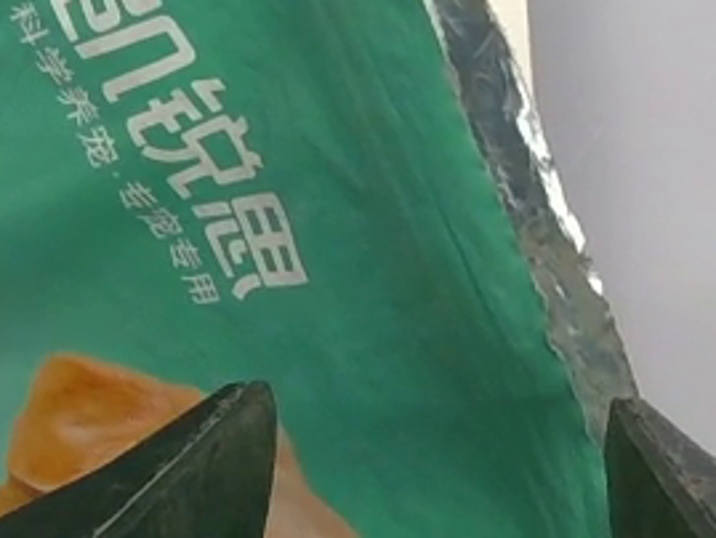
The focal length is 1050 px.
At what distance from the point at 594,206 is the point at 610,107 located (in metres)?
0.071

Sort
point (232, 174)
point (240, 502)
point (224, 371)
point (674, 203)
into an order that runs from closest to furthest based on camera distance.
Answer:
point (240, 502) → point (232, 174) → point (224, 371) → point (674, 203)

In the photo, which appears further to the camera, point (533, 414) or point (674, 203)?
point (674, 203)

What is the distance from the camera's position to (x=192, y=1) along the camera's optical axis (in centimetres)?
16.3

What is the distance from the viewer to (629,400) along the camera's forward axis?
13.7 centimetres

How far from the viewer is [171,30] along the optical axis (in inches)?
6.57

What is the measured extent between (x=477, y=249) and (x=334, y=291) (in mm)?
38

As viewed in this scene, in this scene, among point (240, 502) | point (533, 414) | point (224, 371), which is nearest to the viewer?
point (240, 502)

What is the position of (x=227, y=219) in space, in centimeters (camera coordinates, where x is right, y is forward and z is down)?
(-2.3, 18.9, -0.9)

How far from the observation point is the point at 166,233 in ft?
0.646

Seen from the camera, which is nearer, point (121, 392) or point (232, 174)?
point (232, 174)

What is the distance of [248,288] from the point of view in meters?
0.194

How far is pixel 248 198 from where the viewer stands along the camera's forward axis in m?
0.184

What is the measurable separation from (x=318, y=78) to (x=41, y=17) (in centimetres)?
5.0

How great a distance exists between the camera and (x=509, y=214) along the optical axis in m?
0.147

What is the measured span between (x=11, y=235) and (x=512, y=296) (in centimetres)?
10.2

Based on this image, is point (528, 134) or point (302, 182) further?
point (302, 182)

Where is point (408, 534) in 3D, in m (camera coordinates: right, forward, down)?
(0.010, 0.202, 0.051)

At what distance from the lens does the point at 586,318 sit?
151 millimetres

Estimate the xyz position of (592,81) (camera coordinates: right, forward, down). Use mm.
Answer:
(165, 726, -132)

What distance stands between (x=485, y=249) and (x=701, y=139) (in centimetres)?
56.8

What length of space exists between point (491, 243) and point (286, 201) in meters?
0.043

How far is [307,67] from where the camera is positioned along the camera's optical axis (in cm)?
15.9
